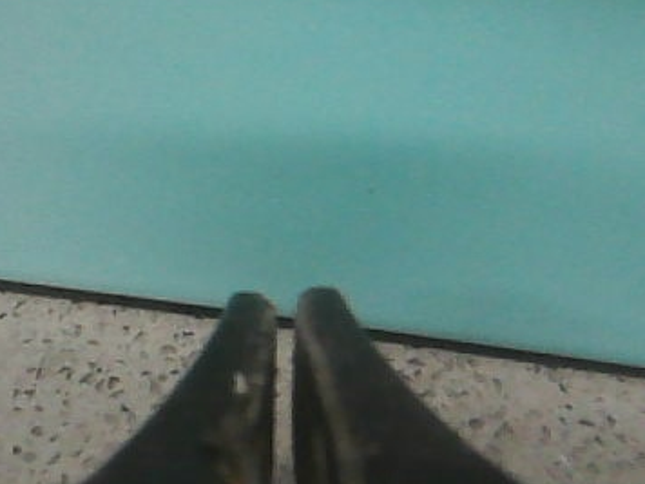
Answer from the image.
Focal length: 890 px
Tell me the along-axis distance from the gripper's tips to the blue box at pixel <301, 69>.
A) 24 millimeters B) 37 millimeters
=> B)
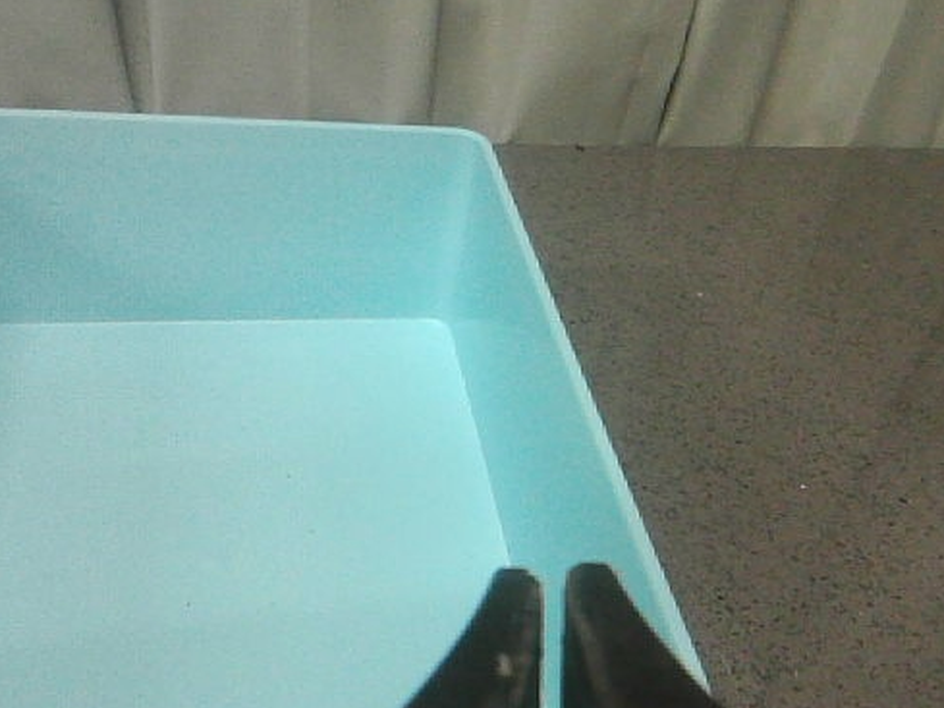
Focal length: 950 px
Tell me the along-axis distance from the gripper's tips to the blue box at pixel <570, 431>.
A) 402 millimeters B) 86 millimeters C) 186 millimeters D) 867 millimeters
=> C)
